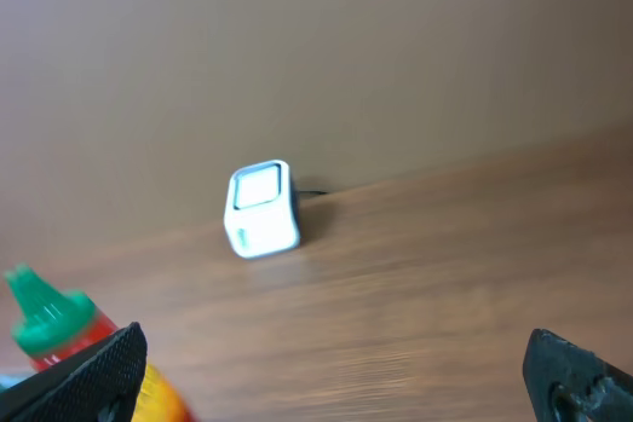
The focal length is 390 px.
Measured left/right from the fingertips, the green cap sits 0.155 m left.
